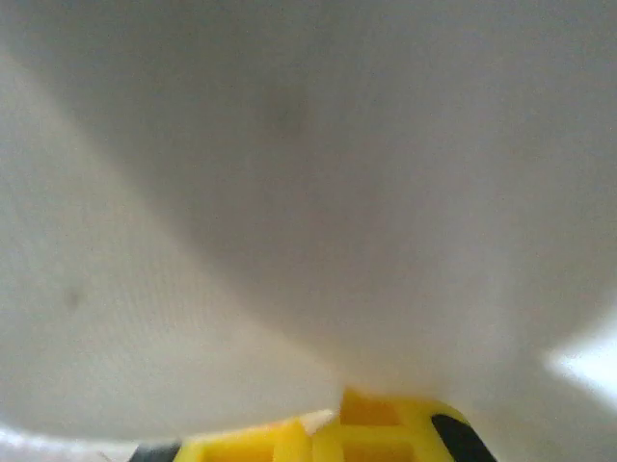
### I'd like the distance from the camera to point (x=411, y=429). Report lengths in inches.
Close to 2.3 in.

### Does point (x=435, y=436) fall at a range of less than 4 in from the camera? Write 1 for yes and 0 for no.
1

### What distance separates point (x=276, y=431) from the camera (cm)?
I'd estimate 6.0 cm.

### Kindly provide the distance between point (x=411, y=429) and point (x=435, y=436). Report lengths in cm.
0.4 cm

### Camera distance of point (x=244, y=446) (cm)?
Roughly 5.8 cm.

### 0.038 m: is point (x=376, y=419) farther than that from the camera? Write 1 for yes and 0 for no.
1

